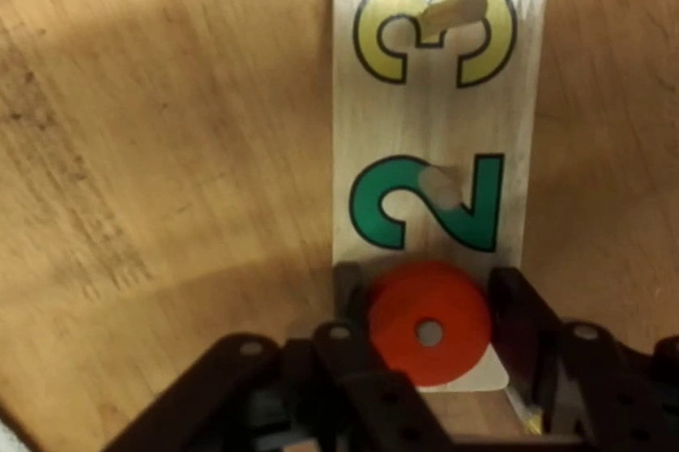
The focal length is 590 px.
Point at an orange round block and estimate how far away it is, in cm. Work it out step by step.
Location: (424, 294)
Edges: (402, 266), (457, 377)
Size in the image = √((457 − 402)² + (377 − 266)²) = 124 px
Real size ≈ 3.4 cm
Distance = focal length × real size ÷ size in the image = 590 × 3.4 ÷ 124 = 16.2 cm
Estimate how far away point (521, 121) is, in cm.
16.4
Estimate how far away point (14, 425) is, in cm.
19.3
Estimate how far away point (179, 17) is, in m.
0.159
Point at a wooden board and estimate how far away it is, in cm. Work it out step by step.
Location: (434, 91)
Edges: (334, 102), (534, 105)
Size in the image = √((534 − 334)² + (105 − 102)²) = 200 px
Real size ≈ 5.5 cm
Distance = focal length × real size ÷ size in the image = 590 × 5.5 ÷ 200 = 16.2 cm
